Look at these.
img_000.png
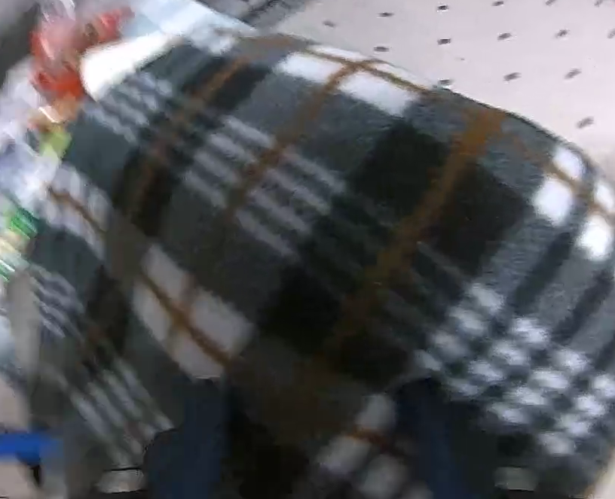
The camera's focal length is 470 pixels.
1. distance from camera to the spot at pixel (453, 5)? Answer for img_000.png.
approximately 41.2 inches
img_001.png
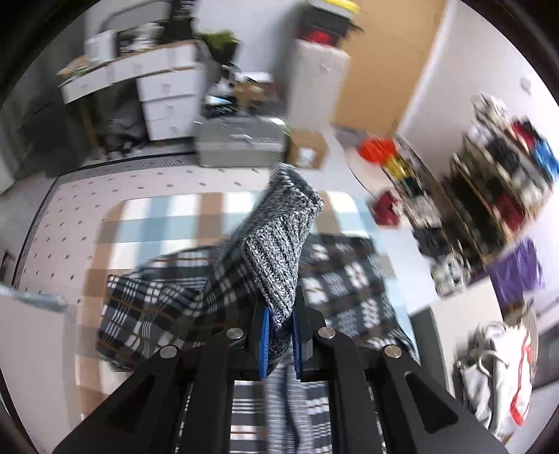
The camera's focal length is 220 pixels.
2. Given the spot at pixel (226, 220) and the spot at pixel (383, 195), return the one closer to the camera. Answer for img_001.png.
the spot at pixel (226, 220)
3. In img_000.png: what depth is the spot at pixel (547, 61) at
approximately 35.3 inches
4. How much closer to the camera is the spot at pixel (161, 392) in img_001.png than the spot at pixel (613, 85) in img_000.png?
30.5 inches
